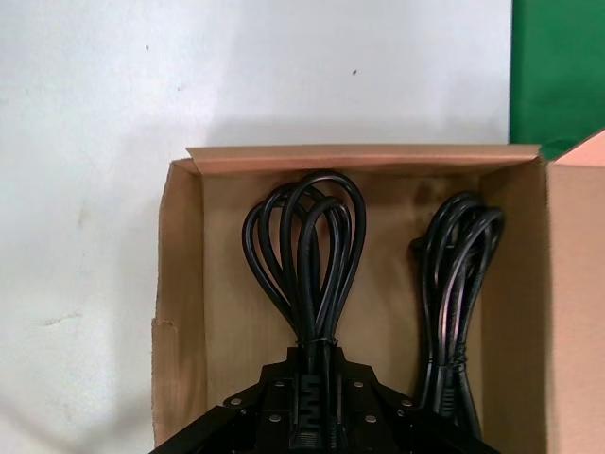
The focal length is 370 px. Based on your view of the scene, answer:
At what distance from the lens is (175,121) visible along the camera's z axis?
0.211m

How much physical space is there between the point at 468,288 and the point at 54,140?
0.239 m

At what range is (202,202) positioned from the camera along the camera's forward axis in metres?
0.214

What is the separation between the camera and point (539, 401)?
19.5 centimetres

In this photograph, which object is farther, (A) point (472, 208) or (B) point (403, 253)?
(B) point (403, 253)

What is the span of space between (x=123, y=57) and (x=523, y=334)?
272 millimetres

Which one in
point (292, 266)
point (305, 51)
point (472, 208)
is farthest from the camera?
point (305, 51)

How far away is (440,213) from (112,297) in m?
0.188

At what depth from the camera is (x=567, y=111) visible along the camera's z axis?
24.6cm

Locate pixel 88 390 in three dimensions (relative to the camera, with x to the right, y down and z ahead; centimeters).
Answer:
(-12.3, 9.2, 20.9)

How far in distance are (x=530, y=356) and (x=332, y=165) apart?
0.491ft

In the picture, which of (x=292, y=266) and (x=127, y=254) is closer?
(x=292, y=266)

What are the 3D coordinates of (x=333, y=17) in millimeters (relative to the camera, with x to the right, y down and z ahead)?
(17, -128, 222)

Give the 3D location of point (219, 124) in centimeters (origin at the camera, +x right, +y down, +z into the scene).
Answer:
(-4.9, -6.1, 21.5)

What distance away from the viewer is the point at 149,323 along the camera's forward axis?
0.213 metres

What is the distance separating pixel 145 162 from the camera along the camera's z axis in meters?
0.210

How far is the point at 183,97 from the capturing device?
0.211 m

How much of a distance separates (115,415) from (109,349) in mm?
39

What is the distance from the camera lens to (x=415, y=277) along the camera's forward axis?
226mm

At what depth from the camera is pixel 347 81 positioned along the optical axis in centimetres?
22.5

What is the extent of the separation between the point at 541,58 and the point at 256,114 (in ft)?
0.629

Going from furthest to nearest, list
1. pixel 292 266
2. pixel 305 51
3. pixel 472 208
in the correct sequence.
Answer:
pixel 305 51 → pixel 472 208 → pixel 292 266

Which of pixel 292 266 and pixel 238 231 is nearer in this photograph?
pixel 292 266
